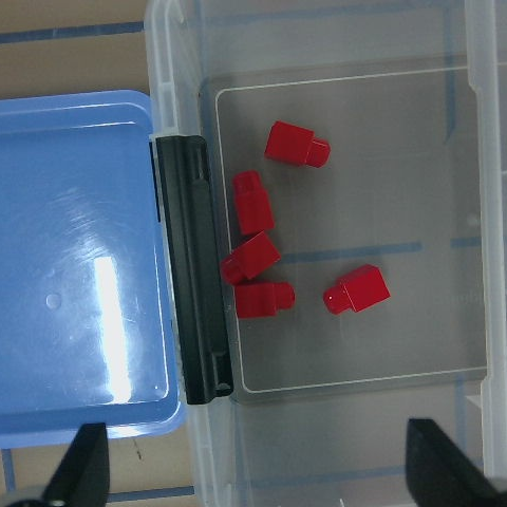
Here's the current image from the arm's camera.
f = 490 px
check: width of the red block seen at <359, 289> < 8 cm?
Yes.
